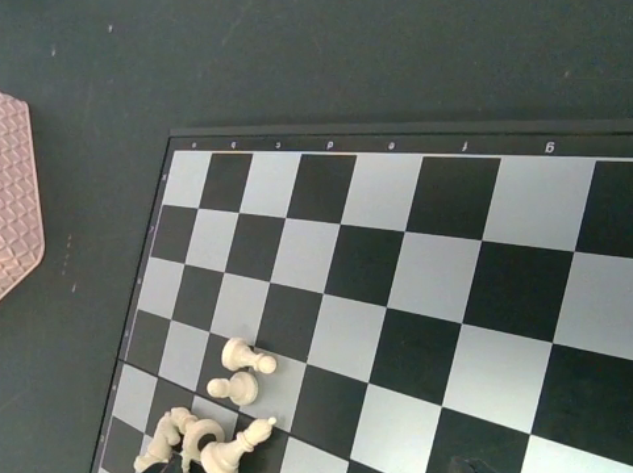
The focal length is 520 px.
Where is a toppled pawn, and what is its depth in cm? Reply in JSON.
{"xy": [237, 355], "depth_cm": 23.4}
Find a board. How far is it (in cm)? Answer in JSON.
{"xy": [500, 301], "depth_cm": 18.3}
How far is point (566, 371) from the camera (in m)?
0.168
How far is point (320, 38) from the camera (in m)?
0.269
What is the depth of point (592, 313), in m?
0.166
